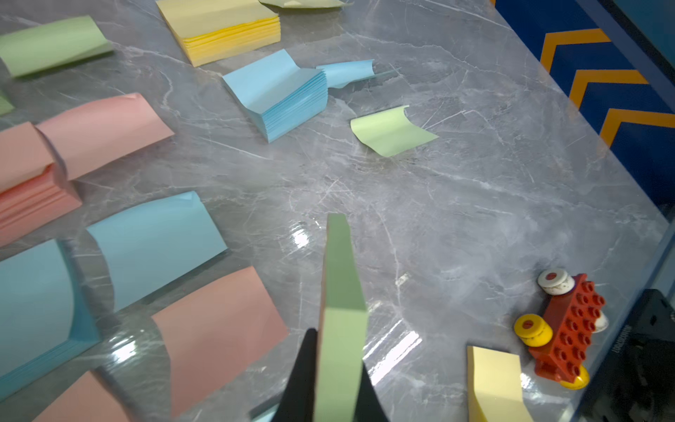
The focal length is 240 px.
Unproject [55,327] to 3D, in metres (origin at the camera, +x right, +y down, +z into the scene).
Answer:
(-0.169, 0.070, 0.145)

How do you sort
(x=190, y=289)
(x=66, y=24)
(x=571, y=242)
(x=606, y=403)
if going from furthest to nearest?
(x=571, y=242) > (x=606, y=403) > (x=66, y=24) > (x=190, y=289)

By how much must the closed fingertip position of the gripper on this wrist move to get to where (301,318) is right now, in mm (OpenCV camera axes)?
(-24, 38, 104)

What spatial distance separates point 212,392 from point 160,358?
0.144 feet

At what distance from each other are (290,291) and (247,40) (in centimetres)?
25.0

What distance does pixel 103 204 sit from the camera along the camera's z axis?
0.620 feet

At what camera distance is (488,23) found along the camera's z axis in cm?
39.6

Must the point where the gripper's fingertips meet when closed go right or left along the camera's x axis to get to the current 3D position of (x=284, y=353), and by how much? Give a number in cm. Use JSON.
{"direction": "left", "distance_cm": 3.7}

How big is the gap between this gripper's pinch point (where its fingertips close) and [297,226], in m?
0.13

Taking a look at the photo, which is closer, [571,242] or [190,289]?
[190,289]

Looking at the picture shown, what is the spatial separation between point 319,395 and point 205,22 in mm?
314

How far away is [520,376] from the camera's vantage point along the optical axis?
0.23m

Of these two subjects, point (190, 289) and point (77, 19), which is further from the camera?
point (77, 19)

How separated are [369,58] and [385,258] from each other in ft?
0.79

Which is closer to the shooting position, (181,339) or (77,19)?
(181,339)

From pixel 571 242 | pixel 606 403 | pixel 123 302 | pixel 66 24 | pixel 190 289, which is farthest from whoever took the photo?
pixel 571 242

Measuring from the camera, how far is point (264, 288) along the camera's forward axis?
197 mm

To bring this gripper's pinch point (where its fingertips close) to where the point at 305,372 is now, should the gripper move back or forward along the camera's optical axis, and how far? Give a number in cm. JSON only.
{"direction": "back", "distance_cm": 2.7}

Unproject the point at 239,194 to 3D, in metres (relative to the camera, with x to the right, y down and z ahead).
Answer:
(-0.082, -0.010, 0.216)

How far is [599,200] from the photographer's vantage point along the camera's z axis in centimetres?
33.4

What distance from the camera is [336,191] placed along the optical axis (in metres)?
0.24

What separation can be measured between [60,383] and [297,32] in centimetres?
36.3

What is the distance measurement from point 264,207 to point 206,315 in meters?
0.09

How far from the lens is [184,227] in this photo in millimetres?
191

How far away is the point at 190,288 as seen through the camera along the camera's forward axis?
0.19 metres

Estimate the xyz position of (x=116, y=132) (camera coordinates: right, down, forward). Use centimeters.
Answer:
(-17.4, -5.7, 19.3)

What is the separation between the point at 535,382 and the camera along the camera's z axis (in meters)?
0.23
